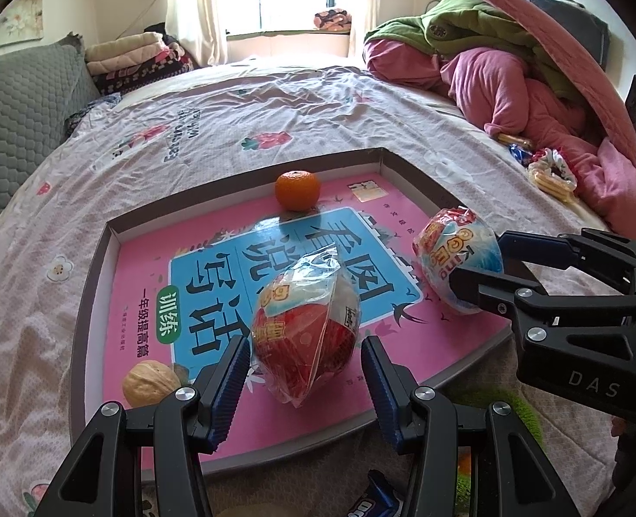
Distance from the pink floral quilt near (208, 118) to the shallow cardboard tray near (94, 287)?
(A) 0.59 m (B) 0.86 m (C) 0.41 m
C
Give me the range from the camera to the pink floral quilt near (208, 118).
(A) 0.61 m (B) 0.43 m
B
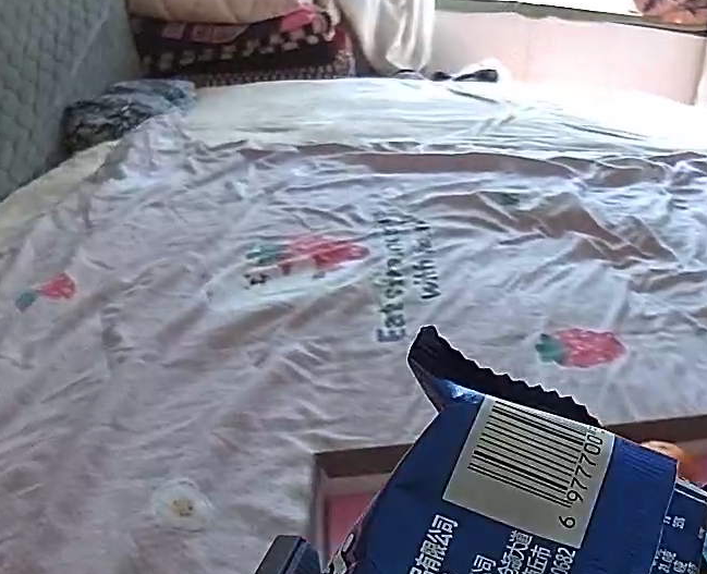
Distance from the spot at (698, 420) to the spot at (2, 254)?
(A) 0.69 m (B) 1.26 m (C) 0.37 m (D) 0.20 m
A
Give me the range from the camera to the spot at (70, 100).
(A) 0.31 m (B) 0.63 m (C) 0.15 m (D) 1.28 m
D
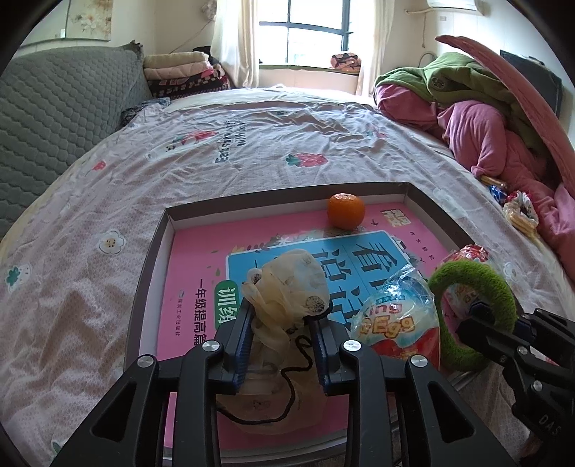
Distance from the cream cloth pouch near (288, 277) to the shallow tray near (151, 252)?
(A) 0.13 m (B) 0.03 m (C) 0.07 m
A
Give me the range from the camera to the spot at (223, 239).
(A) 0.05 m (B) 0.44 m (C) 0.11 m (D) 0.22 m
D
